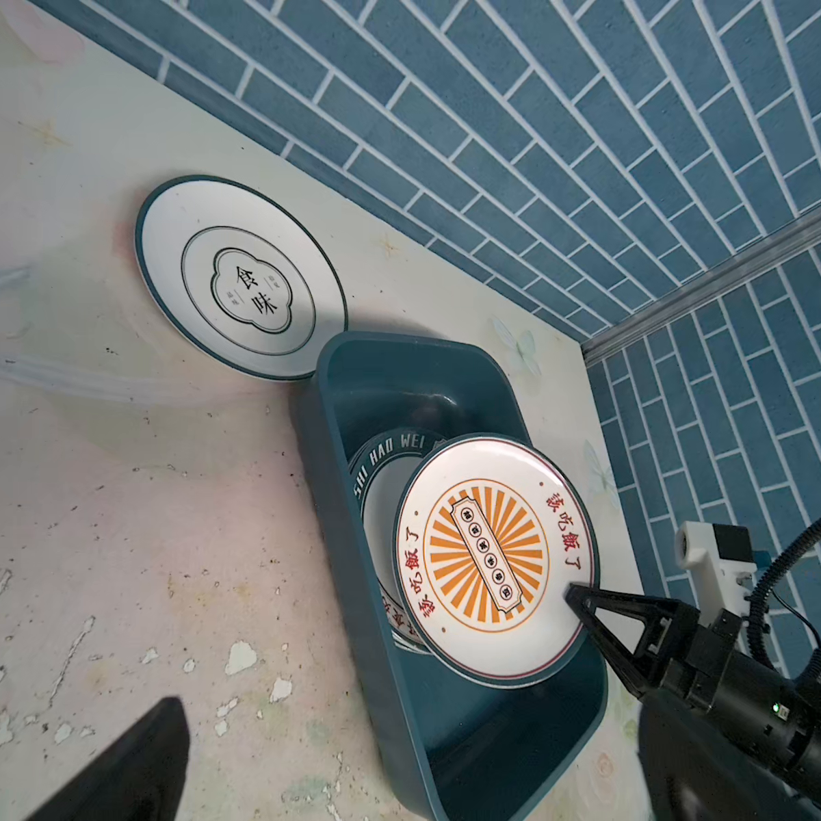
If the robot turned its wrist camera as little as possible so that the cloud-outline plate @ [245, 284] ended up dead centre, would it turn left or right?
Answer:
left
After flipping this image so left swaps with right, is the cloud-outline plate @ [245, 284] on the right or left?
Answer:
right
